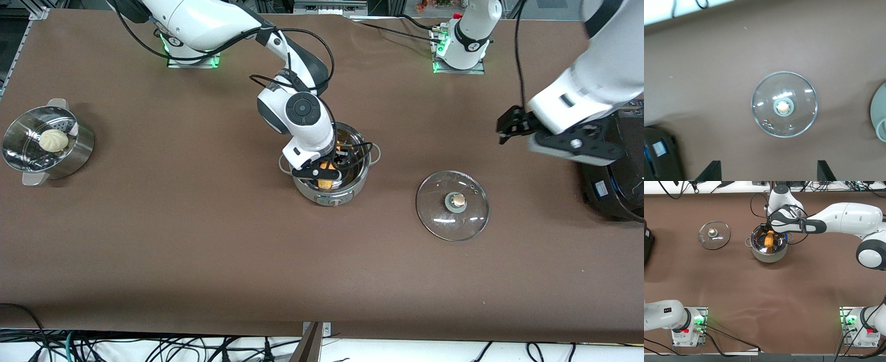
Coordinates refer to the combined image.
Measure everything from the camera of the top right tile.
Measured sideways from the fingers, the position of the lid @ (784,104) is 2.6cm to the right.
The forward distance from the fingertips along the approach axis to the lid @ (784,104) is 40.5cm.
